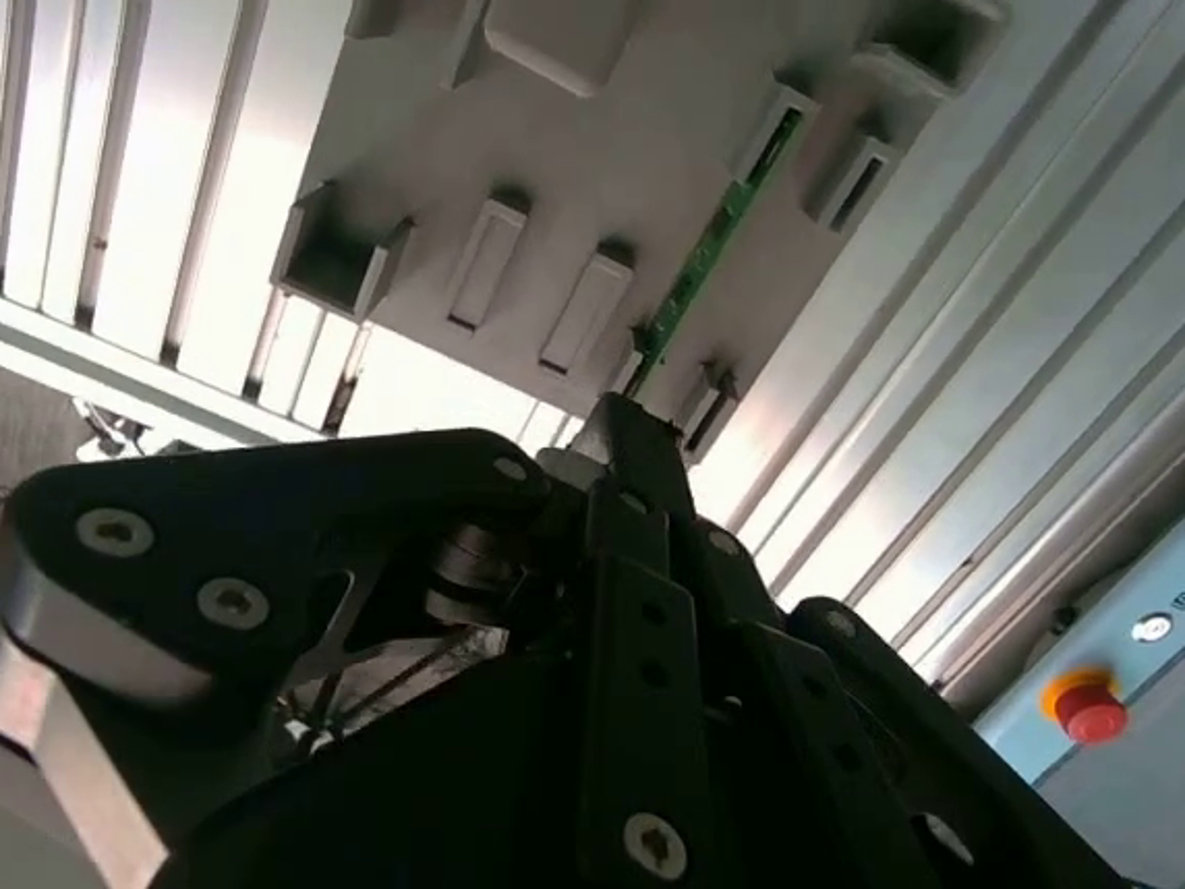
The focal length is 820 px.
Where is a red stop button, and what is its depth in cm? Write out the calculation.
Position in the image: (1094, 715)
Edges: (1068, 689), (1112, 739)
Span in pixels = √((1112 - 1068)² + (739 - 689)²) = 67 px
Real span ≈ 3.0 cm
Distance from the camera = focal length · real span / span in pixels = 820 · 3.0 / 67 = 36.7 cm
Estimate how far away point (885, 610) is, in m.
0.435
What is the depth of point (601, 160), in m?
0.318
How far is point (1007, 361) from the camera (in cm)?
35.9
